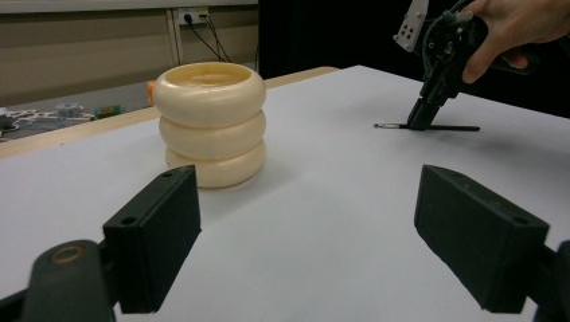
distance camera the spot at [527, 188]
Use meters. around 0.303 m
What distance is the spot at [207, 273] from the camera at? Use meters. around 0.206 m
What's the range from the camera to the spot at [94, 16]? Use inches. around 53.1 in
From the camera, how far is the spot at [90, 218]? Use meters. around 0.246 m
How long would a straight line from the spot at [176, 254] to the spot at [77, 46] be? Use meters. around 1.696 m
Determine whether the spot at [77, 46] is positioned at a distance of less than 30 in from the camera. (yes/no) no
